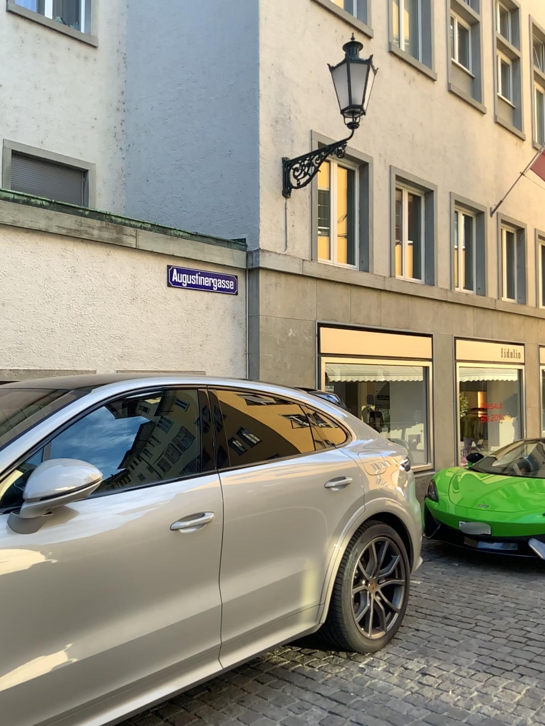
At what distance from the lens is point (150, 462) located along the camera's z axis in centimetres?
305

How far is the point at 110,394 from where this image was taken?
267cm

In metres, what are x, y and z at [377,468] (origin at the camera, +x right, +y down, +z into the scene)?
(0.64, 0.69, 3.66)

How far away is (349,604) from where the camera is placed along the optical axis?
11.1 ft

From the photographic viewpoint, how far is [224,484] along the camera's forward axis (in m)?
2.79

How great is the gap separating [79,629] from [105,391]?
37.9 inches

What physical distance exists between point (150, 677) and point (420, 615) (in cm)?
218

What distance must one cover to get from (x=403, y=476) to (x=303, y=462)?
1004 mm

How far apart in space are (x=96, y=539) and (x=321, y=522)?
1.36 m

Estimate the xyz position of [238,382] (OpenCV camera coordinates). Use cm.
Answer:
(-17, 15, 319)

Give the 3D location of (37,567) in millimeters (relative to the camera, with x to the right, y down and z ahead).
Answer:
(-814, 737, 2096)

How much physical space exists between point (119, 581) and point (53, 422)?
2.20 feet

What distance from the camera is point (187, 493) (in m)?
2.64

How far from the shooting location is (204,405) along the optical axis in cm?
300

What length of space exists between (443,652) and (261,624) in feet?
3.93

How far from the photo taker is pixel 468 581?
4738 mm

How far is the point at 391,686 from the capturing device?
9.94 ft

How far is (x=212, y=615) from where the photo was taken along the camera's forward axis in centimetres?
267
